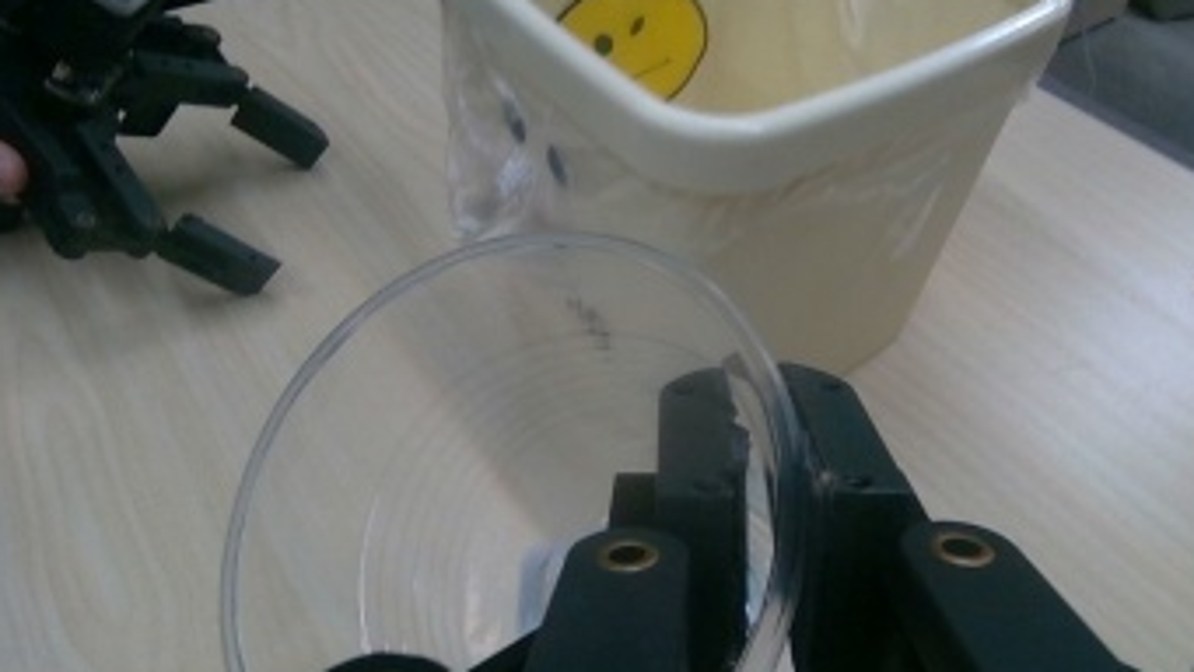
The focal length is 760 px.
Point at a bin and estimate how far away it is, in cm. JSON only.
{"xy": [733, 148], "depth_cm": 17.3}
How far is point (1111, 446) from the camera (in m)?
0.302
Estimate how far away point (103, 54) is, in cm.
28.4
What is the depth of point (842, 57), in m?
0.311
